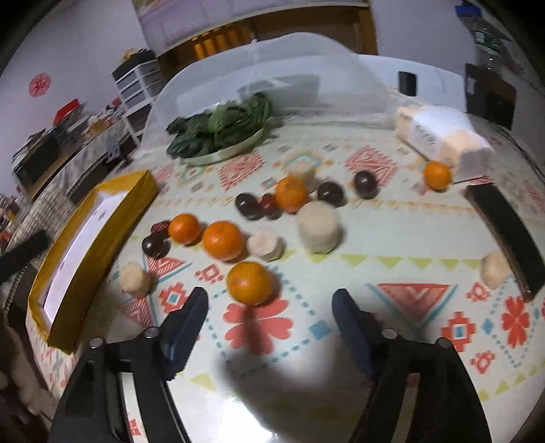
> Ignore everything else; how wide is the tangerine at <222, 237>? Roughly is fine. Tell me briefly.
Around 4 centimetres, I'd say.
> I'm trying to figure out if the package at <424, 134> or the tangerine at <222, 237> is closer to the camera. Which? Tell me briefly.
the tangerine
